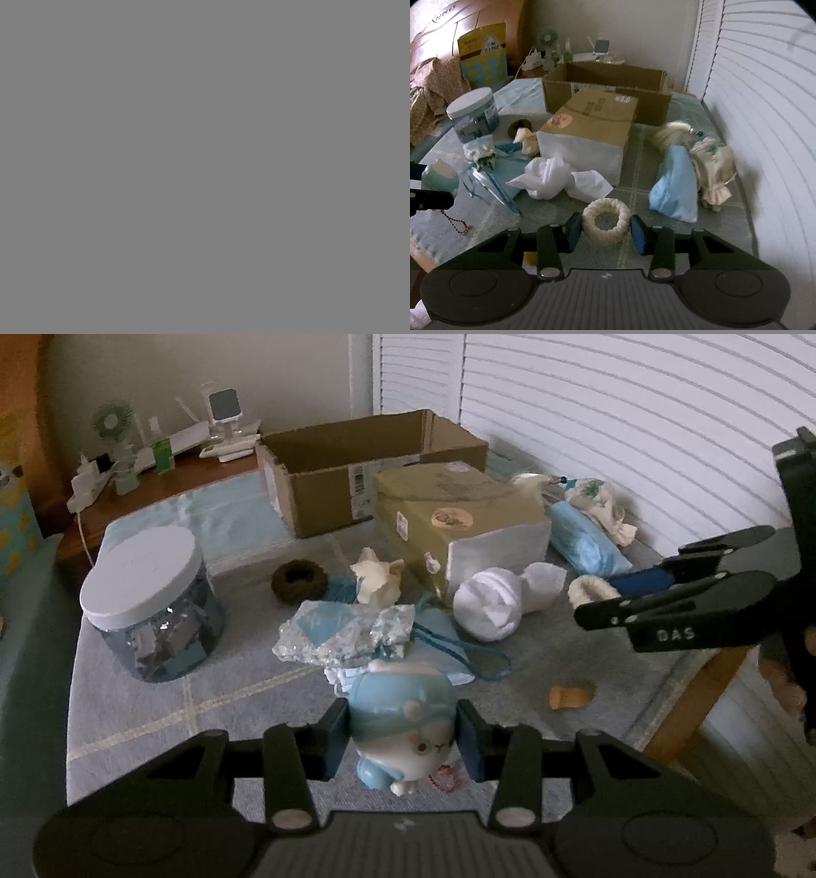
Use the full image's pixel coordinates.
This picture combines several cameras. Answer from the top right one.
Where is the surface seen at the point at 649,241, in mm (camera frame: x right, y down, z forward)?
(21, 34, 90)

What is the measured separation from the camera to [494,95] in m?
0.422

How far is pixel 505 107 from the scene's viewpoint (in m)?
0.367

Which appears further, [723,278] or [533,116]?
[533,116]

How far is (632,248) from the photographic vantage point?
0.166 metres

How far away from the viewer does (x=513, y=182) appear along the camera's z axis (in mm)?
163

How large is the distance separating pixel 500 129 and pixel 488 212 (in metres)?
0.185

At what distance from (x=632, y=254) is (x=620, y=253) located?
0.47 inches

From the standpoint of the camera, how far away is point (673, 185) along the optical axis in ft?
0.584

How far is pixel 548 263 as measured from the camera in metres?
0.061

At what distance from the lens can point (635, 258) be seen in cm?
15.9

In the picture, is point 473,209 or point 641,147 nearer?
point 473,209

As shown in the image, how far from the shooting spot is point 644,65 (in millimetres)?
879

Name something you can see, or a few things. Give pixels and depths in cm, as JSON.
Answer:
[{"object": "cream scrunchie", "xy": [606, 220], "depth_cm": 18.3}]

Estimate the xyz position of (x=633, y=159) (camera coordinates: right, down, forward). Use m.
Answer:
(0.034, -0.021, 0.253)

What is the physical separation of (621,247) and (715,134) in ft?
0.926

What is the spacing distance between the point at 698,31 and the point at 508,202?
97.7 cm

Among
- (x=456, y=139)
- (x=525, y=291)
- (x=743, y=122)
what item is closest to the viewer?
(x=525, y=291)
